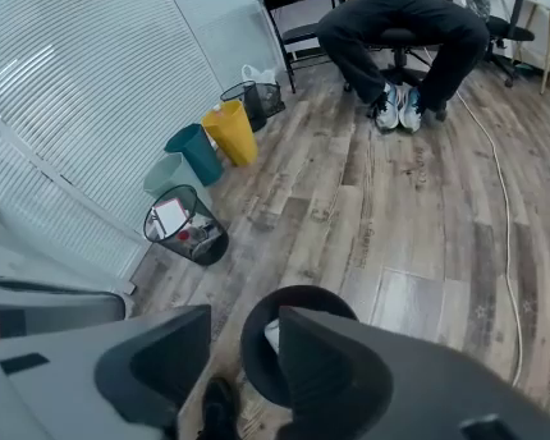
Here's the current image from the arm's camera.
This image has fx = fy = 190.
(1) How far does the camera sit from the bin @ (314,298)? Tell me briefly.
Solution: It's about 0.344 m away.
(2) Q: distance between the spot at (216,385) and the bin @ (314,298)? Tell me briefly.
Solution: The distance is about 0.404 m.
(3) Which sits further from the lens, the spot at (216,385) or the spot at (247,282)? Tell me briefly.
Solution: That's the spot at (247,282).
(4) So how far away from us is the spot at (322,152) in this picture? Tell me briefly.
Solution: Close to 0.855 m.
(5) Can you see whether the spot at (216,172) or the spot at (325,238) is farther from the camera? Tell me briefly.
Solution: The spot at (216,172), I'd say.
